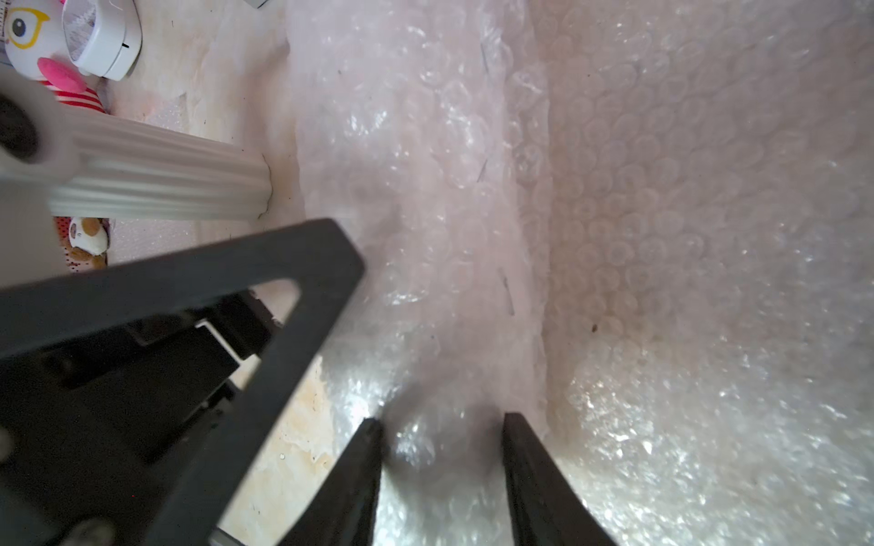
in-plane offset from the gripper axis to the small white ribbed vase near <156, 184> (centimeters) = 18.3 to the left; 4.5 up
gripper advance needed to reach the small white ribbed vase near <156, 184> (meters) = 0.133
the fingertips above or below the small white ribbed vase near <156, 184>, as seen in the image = below
